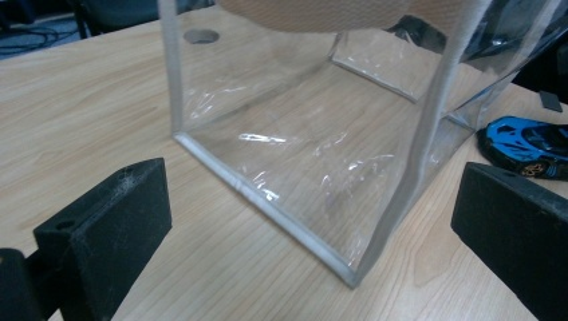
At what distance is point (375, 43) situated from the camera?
0.456 metres

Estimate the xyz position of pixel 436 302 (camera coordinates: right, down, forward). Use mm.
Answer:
(100, 94, 190)

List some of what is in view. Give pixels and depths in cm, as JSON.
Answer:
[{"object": "car", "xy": [529, 143], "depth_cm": 27.7}]

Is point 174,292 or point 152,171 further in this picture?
point 174,292

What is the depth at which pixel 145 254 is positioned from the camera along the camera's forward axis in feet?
0.248

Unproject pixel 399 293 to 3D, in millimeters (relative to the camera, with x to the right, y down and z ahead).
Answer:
(77, 89, 193)

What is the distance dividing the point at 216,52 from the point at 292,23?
12.05 inches

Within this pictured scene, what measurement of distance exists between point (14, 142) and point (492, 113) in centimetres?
50.2

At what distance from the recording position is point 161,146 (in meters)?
0.269

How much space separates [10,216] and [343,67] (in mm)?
379

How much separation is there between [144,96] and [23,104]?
0.113 metres

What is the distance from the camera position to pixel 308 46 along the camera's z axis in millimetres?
433

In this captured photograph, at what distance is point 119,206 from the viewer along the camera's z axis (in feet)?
0.215

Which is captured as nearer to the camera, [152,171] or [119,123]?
[152,171]

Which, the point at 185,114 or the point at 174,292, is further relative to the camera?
the point at 185,114

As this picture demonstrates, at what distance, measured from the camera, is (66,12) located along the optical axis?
1773 millimetres

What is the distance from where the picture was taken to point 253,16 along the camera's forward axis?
0.129 meters

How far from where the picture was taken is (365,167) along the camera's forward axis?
10.62 inches
